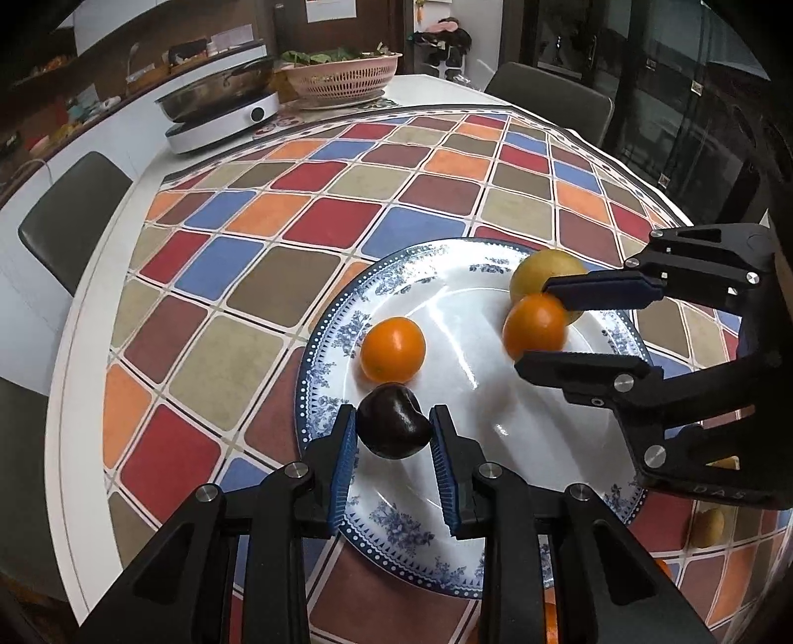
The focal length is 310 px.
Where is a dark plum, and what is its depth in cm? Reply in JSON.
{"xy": [392, 421], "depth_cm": 10.5}
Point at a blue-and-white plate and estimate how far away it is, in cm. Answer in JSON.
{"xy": [496, 416], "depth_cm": 14.9}
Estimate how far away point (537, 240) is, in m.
0.228
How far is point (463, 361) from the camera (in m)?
0.166
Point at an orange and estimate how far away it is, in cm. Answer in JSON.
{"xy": [536, 327], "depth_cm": 11.3}
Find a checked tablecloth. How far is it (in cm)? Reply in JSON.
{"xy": [298, 223], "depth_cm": 24.5}
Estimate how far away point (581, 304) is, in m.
0.121
